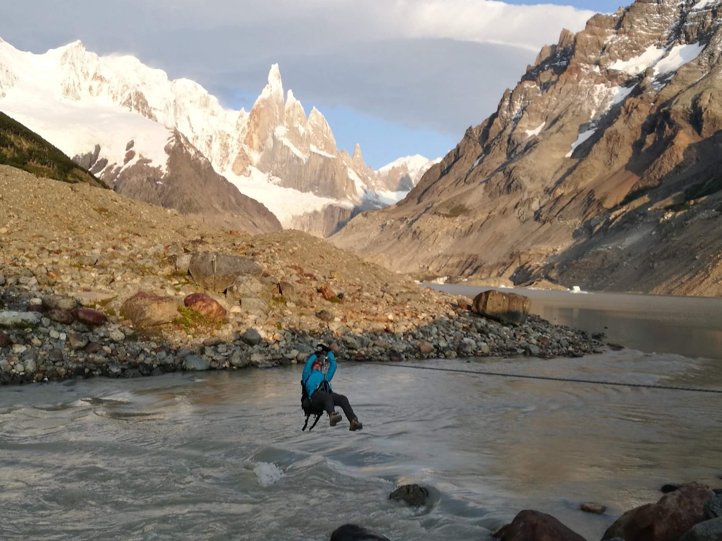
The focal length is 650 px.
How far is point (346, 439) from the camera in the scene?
12.6 metres

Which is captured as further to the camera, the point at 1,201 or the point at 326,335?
the point at 1,201

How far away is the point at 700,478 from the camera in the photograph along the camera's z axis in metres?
10.2

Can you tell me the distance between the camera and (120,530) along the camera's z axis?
787 cm

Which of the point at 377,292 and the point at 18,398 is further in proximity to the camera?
the point at 377,292

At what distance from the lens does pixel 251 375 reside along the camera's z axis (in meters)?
18.8

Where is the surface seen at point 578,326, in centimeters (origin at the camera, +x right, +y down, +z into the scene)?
(1361, 350, 4034)

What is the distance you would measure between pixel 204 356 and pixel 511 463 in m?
11.3

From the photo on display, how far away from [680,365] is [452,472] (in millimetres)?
17570

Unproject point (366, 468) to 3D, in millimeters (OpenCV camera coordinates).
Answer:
(96, 3283, 10688)

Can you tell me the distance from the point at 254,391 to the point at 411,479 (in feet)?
24.5

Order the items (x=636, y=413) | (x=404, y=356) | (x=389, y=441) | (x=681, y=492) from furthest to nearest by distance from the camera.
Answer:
(x=404, y=356), (x=636, y=413), (x=389, y=441), (x=681, y=492)

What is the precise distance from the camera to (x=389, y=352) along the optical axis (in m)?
22.8

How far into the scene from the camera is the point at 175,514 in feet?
27.8

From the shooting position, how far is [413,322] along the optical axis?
26547 mm

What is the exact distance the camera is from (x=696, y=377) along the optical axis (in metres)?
21.7

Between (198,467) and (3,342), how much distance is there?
376 inches

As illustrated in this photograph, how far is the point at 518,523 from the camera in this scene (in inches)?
296

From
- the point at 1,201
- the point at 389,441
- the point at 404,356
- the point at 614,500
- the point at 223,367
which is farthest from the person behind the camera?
the point at 1,201

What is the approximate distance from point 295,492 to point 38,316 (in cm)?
1251

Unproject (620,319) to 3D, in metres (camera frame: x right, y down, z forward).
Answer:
(19.05, 3.64, 47.44)

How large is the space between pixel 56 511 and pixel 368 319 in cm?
1779

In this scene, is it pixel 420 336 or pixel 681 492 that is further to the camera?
pixel 420 336
